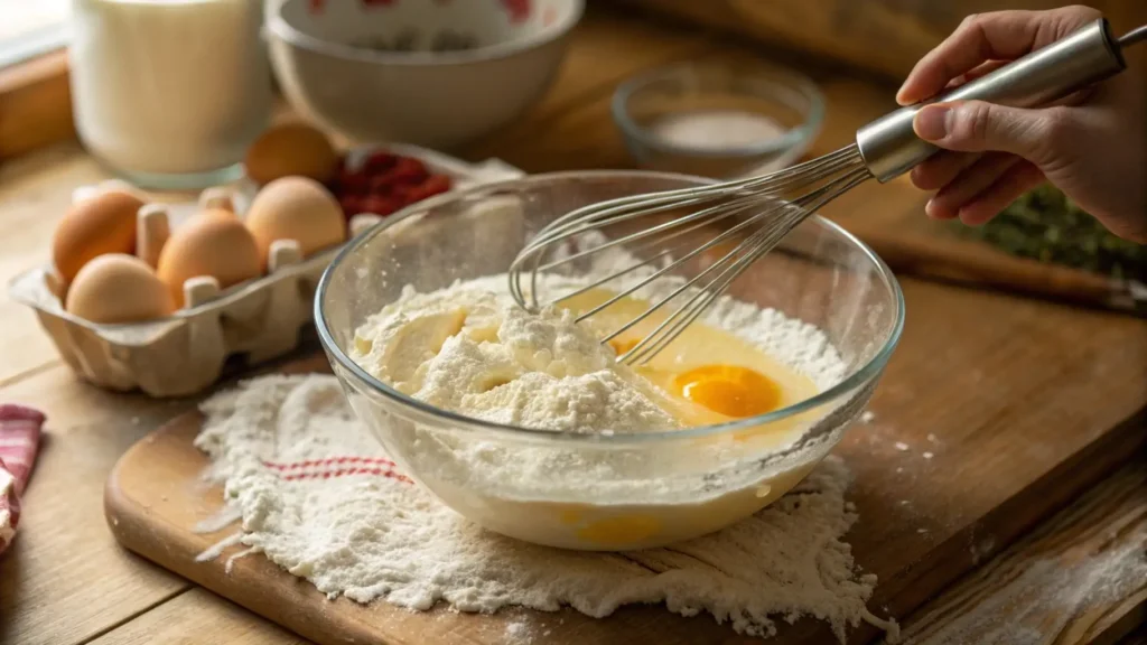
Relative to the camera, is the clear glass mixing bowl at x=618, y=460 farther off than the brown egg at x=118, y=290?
nope
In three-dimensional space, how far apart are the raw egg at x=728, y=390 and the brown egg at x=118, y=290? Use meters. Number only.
0.284
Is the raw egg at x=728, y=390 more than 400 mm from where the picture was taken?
yep
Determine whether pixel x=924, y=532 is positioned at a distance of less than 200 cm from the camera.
yep
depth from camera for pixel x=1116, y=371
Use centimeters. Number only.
94.2
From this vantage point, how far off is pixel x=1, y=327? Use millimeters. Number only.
998
